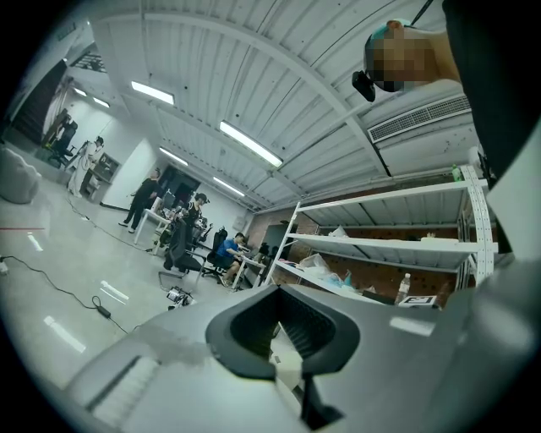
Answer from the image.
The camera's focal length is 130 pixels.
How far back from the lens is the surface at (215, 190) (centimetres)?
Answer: Somewhere near 474.6 centimetres.
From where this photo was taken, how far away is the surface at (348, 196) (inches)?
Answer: I'd estimate 82.3 inches.
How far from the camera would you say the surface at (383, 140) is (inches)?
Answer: Somewhere near 41.2 inches.
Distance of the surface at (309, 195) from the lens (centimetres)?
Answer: That's 284.7 centimetres.
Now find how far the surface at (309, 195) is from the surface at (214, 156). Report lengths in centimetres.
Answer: The distance is about 284.5 centimetres.
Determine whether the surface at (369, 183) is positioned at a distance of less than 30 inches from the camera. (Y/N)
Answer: N
